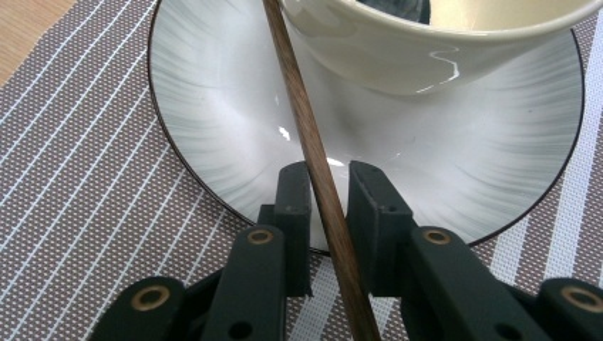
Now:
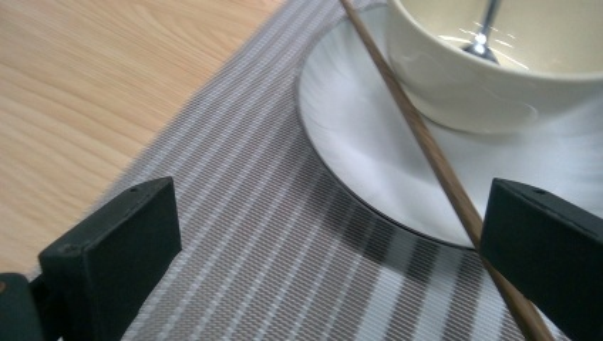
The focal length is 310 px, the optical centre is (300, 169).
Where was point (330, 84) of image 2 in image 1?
[215, 21]
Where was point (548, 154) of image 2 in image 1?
[475, 115]
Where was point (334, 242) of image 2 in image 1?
[210, 230]
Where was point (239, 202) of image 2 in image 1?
[97, 184]
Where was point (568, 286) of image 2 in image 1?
on the gripper
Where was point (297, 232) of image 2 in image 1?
[167, 219]
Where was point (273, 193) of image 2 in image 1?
[140, 171]
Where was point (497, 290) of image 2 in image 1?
hidden
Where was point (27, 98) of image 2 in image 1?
out of view
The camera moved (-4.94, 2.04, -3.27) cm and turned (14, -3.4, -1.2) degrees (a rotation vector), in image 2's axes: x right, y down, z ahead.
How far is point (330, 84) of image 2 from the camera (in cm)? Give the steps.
Match in image 1: (215, 21)
Lens distortion: small
With the camera's turn undone = (215, 21) rotated by (-14, 3.4, 1.2) degrees = (242, 106)
Parallax in x = 242 - 330 = -88 px
Pixels from centre = 242 - 300 = -58 px
Depth = (focal length · move right - pixels from centre · move ahead) / parallax = (310 · (-4.94) - (-58) · (-3.27)) / (-88) = (-1531.4 - 189.66) / (-88) = -1721.06 / (-88) = 19.6 cm
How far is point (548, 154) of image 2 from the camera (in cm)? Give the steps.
Match in image 1: (475, 115)
Lens distortion: small
With the camera's turn undone = (475, 115) rotated by (-14, 3.4, 1.2) degrees = (498, 195)
Parallax in x = 498 - 548 = -50 px
Pixels from centre = 498 - 300 = 198 px
Depth = (focal length · move right - pixels from centre · move ahead) / parallax = (310 · (-4.94) - 198 · (-3.27)) / (-50) = (-1531.4 - (-647.46)) / (-50) = -883.94 / (-50) = 17.7 cm
